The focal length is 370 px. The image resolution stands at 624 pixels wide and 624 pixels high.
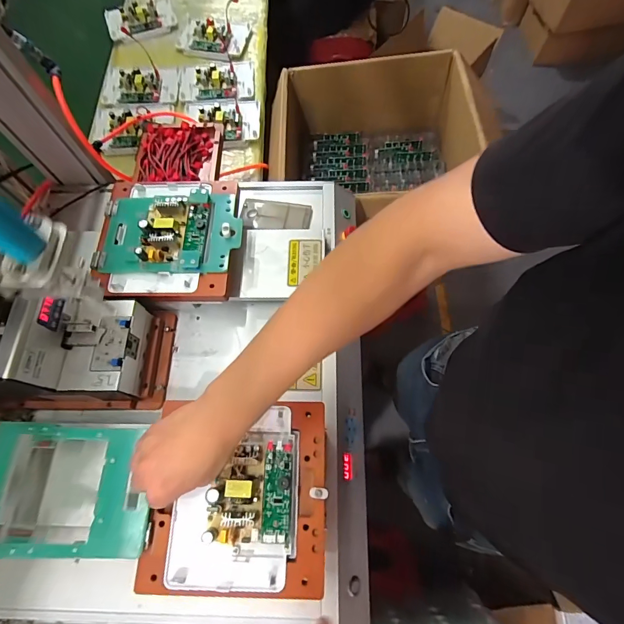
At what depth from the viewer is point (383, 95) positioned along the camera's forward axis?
3.163 feet

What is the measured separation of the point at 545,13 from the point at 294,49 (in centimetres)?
126.2

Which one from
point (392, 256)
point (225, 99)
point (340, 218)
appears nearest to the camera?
point (392, 256)

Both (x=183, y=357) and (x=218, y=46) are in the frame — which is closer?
(x=183, y=357)

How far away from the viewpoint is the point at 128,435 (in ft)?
1.41

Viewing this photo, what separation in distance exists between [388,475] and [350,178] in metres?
1.01

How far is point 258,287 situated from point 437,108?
78.1cm

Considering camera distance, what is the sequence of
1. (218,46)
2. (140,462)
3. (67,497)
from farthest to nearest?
(218,46) > (67,497) > (140,462)

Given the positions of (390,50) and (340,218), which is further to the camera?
(390,50)

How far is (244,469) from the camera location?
41.6 centimetres

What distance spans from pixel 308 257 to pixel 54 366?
367 millimetres

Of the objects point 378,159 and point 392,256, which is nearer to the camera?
point 392,256

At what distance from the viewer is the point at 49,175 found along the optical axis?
64.9 centimetres

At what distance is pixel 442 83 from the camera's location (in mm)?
933

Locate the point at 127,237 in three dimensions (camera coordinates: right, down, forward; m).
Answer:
(-0.273, -0.109, 0.544)

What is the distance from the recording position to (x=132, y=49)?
1026 mm

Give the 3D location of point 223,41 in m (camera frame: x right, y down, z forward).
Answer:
(-0.234, -0.715, 0.977)

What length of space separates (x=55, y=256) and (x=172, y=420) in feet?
0.61

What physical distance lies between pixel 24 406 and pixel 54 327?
0.15m

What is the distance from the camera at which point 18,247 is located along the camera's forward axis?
30.4 centimetres

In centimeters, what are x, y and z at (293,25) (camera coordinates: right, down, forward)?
(-7.0, -111.2, 143.6)

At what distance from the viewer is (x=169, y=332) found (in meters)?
0.55

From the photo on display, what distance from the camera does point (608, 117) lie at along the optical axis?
0.590ft
